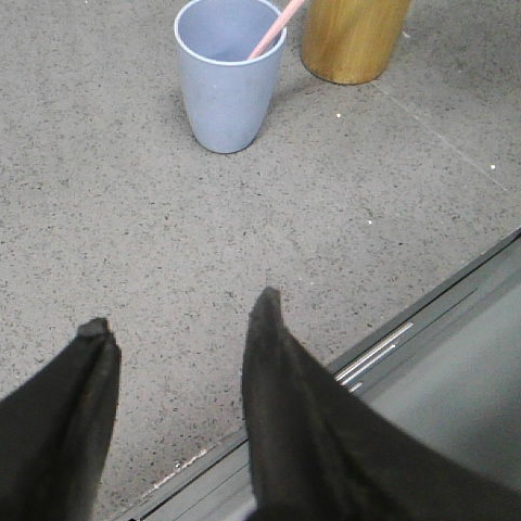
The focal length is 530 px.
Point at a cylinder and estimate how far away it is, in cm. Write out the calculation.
Position in the image: (350, 35)
Endpoints: (303, 42), (395, 42)
Size in pixels = 395 - 303 = 92 px
Real size ~ 7.8 cm
Depth = focal length * real size / size in pixels = 530 * 7.8 / 92 = 44.9 cm
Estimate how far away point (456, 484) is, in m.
0.06
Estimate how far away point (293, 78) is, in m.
0.49
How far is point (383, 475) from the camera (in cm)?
6.5
